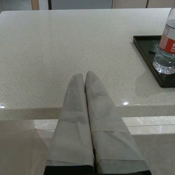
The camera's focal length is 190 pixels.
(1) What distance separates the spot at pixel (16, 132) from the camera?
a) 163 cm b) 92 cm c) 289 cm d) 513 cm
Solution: b
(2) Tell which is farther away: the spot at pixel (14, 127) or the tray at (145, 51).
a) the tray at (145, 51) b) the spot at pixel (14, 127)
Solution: b
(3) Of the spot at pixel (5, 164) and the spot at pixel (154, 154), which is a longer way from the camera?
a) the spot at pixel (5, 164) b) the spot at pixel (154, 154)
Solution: b
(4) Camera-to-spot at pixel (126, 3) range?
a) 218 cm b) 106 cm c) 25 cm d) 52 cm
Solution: a
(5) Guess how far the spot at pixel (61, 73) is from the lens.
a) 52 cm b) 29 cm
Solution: a
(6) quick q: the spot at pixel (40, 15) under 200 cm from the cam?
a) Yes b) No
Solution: a
